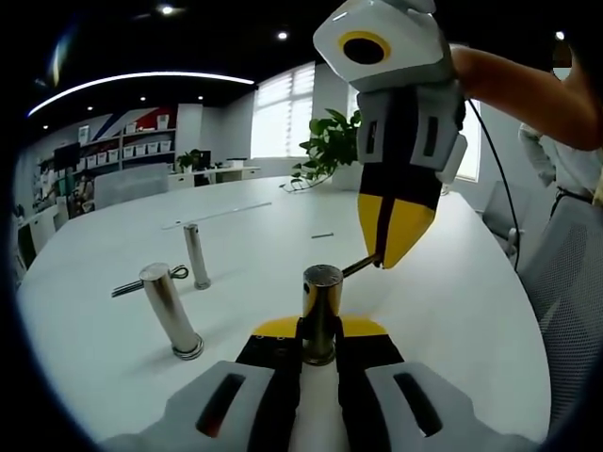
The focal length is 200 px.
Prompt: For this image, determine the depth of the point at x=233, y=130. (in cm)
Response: approximately 431.7cm

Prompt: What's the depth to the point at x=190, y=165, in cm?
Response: approximately 265.5cm

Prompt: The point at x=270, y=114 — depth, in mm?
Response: approximately 3467mm

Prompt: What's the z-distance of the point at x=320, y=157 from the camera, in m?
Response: approximately 0.749m

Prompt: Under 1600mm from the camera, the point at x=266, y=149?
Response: no

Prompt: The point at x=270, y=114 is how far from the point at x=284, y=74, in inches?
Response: approximately 35.5in

